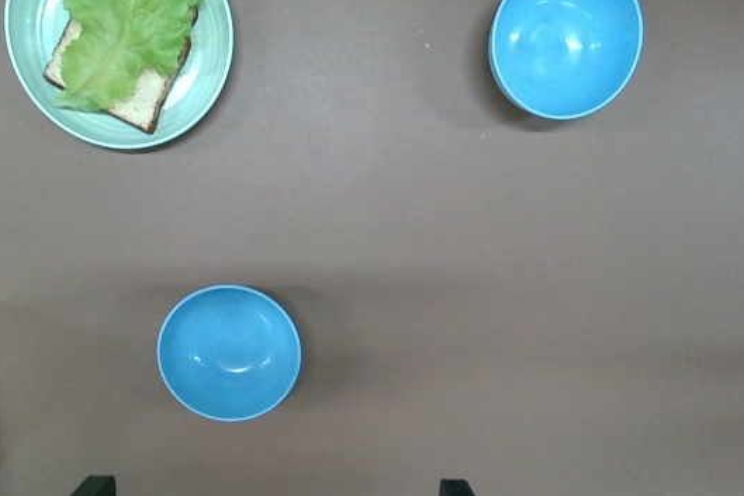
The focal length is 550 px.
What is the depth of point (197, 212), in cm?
53.2
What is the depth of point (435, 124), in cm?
52.3
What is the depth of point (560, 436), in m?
0.598
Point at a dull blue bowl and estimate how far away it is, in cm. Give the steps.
Location: (229, 353)
Endpoints: (156, 353), (301, 353)
Size in pixels = 301 - 156 = 145 px
Actual size ~ 13.6 cm
Distance = focal length * actual size / size in pixels = 550 * 13.6 / 145 = 51.6 cm
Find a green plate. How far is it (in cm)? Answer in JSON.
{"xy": [28, 83], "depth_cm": 48.1}
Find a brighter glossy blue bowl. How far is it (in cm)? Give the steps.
Location: (566, 37)
Endpoints: (500, 4), (634, 71)
Size in pixels = sqrt((634 - 500)**2 + (71 - 4)**2) = 150 px
Actual size ~ 13.1 cm
Distance = focal length * actual size / size in pixels = 550 * 13.1 / 150 = 48.0 cm
